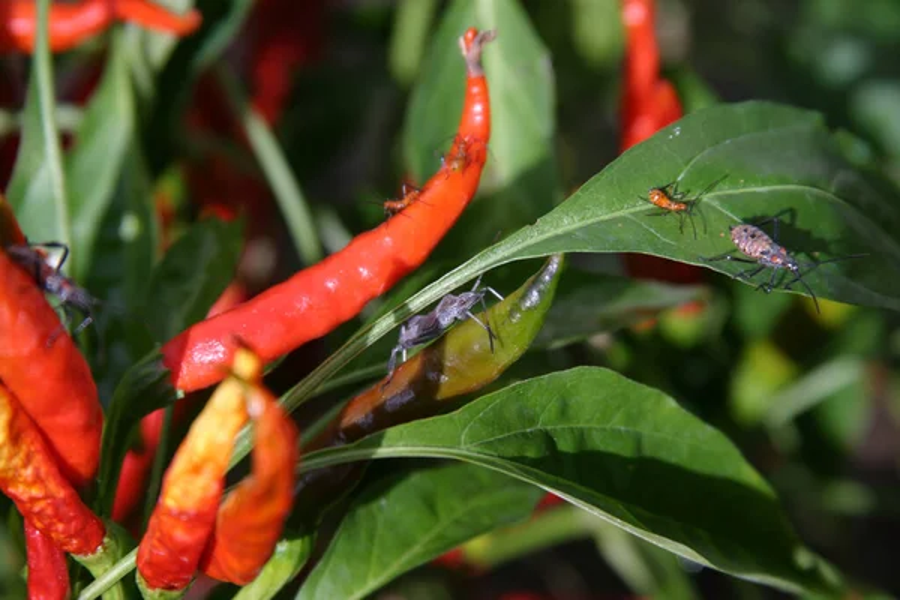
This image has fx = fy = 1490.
How wide do my fingers need to spread to hold the green leaf at pixel 750,188? A rough figure will do.

3 cm

Guess the length of the green chili pepper at pixel 429,384.
Options: 22 cm | 11 cm | 3 cm | 5 cm

5 cm

Longest dimension, the insect at pixel 771,255 vs the green leaf at pixel 750,188: which is greater?
Options: the insect | the green leaf

the green leaf

